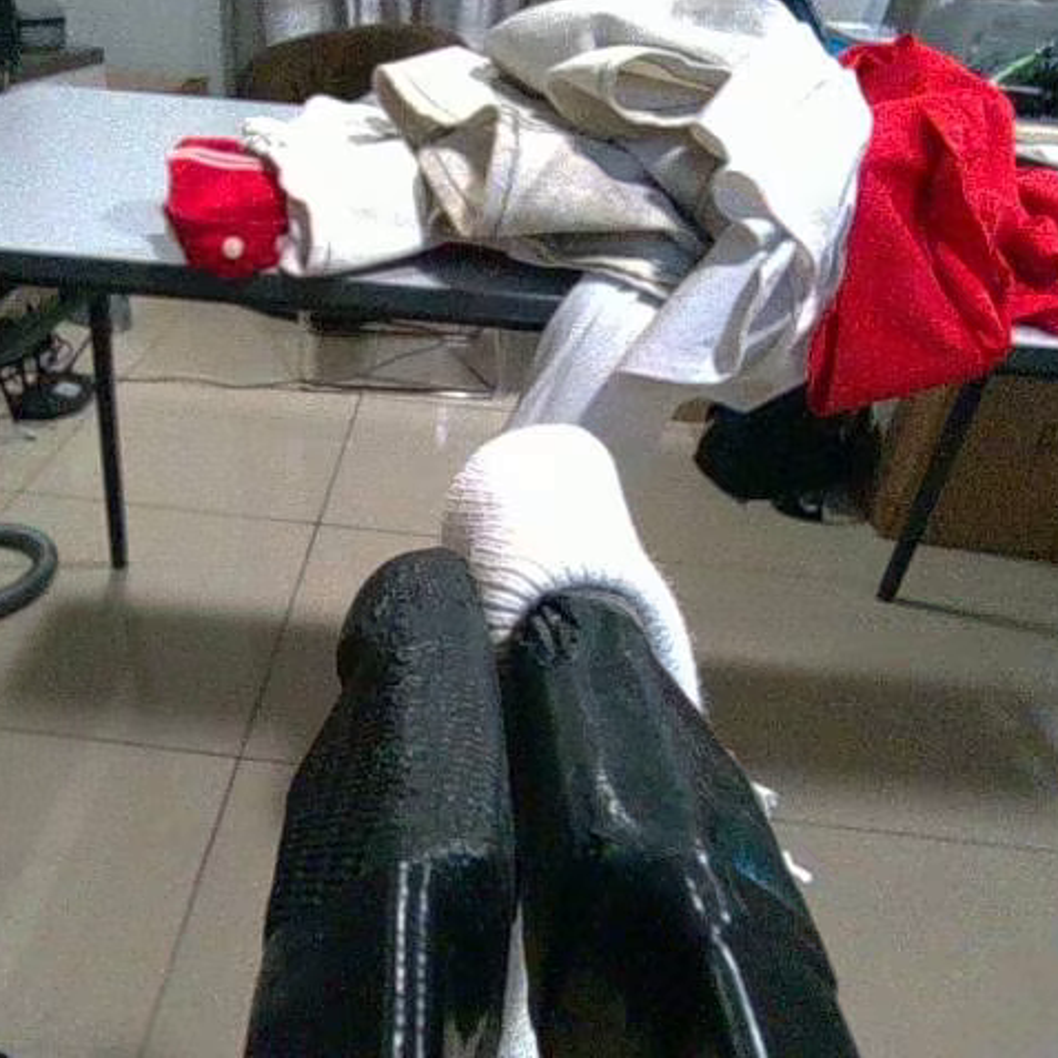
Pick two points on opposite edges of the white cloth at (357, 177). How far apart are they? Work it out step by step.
Physical size ~ 7.9 cm
Edge pixels: (288, 197), (416, 161)
Apparent size = sqrt((416 - 288)**2 + (197 - 161)**2) = 133 px
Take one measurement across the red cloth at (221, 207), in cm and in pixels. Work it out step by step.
Physical size ~ 6.6 cm
Edge pixels: (165, 207), (285, 207)
Apparent size = 285 - 165 = 120 px
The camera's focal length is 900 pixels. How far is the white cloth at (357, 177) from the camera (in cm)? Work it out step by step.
Depth = focal length * physical size / apparent size = 900 * 7.9 / 133 = 53.5 cm
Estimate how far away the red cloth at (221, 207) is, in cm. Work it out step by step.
Depth = focal length * physical size / apparent size = 900 * 6.6 / 120 = 49.5 cm
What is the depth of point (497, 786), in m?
0.063
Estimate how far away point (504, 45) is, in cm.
52.9
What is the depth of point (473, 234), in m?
0.499
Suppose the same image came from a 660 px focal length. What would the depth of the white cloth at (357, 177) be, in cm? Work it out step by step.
Depth = focal length * physical size / apparent size = 660 * 7.9 / 133 = 39.2 cm
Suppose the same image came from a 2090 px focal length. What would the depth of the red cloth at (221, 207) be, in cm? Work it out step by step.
Depth = focal length * physical size / apparent size = 2090 * 6.6 / 120 = 115.0 cm
